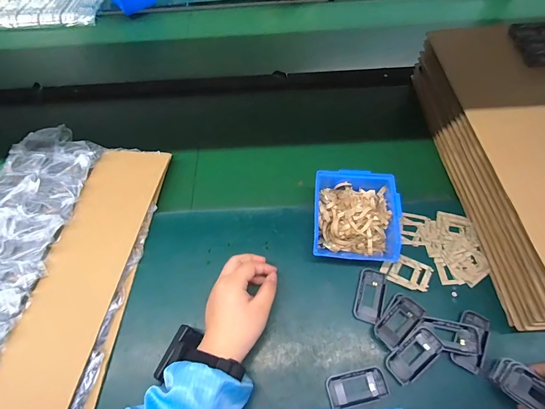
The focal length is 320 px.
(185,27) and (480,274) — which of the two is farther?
(185,27)

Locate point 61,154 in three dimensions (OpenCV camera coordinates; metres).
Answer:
(-0.387, -0.093, 0.591)

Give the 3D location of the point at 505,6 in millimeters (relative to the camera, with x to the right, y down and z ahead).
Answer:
(647, -552, 895)

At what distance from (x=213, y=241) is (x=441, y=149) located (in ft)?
1.453

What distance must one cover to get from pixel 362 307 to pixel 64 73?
1.094 m

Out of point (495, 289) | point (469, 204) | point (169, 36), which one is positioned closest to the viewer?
point (495, 289)

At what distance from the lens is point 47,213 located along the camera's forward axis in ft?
1.750

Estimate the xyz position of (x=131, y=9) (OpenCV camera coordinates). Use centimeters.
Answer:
(-37.6, -52.2, 85.2)

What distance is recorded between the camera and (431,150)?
24.22 inches

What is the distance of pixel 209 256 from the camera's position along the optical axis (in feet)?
1.708

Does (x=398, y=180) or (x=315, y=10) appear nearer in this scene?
(x=398, y=180)

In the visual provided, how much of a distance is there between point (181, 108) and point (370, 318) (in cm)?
63.0

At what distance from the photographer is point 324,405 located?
415 millimetres

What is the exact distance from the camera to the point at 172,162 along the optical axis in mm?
621

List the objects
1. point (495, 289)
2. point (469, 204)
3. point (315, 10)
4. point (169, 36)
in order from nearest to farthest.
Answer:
point (495, 289) → point (469, 204) → point (169, 36) → point (315, 10)

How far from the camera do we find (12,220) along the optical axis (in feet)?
1.734

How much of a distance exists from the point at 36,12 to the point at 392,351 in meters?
1.167

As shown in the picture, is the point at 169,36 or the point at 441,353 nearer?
the point at 441,353

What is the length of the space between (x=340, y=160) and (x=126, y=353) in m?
0.469

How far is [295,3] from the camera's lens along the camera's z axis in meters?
0.895

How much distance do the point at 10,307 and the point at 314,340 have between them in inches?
17.06

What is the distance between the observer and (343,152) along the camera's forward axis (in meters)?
0.623

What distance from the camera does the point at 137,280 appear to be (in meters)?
0.502
